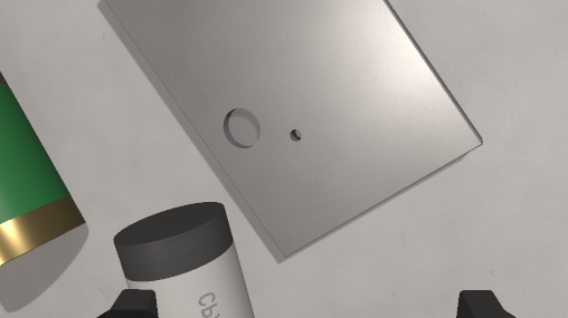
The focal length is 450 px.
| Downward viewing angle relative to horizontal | 63 deg |
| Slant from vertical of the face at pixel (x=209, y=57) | 90 deg |
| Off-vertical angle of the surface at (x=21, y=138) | 13 deg |
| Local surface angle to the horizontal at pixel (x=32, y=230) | 69 deg |
